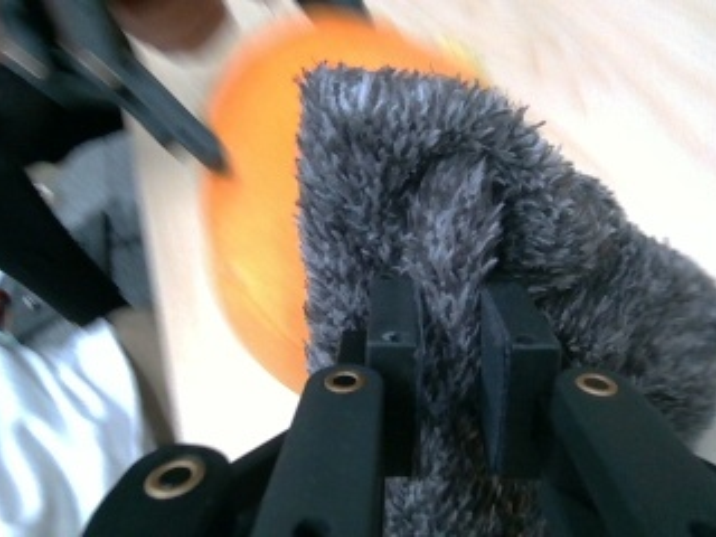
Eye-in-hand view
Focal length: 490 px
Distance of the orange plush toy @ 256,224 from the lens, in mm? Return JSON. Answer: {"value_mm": 148}
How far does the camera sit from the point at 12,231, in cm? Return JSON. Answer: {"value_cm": 42.8}
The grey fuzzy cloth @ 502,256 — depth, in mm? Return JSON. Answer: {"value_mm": 94}
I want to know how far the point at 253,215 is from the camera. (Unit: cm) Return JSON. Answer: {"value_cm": 14.9}
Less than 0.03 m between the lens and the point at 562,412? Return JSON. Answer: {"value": false}
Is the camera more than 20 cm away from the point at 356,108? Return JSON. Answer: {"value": false}
